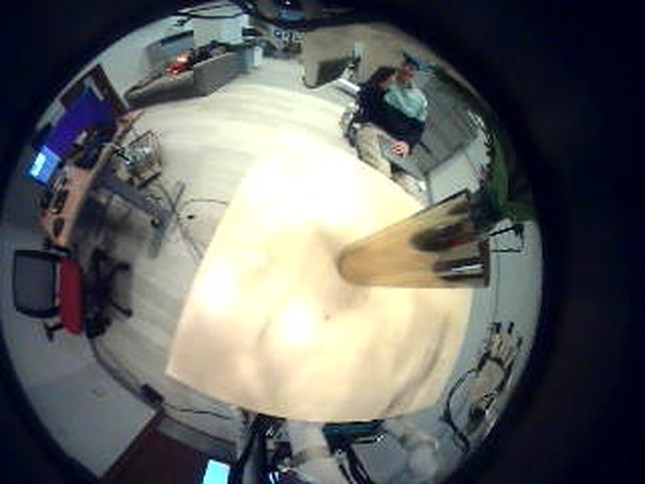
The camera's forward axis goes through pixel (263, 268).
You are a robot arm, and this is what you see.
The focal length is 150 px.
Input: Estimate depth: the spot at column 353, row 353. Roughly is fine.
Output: 306 mm
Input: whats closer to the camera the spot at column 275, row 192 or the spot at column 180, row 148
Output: The spot at column 275, row 192
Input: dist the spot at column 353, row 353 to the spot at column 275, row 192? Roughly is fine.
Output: 435 mm
